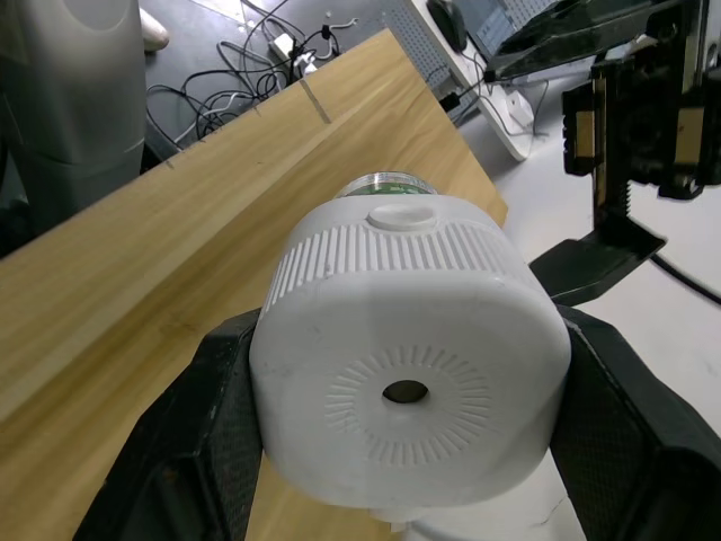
camera to the spot at pixel (113,131) distance pls
13.6 inches.
dist the spot at pixel (113,131) to the spot at pixel (588,107)?
13.3 inches.
camera to the spot at pixel (390,34) distance pls
22.3 inches.
Is the spot at pixel (305,125) located more distant from the camera compared to the spot at pixel (65,32)?
Yes.
Is the spot at pixel (425,231) more distant from the camera than 5 inches?
No.
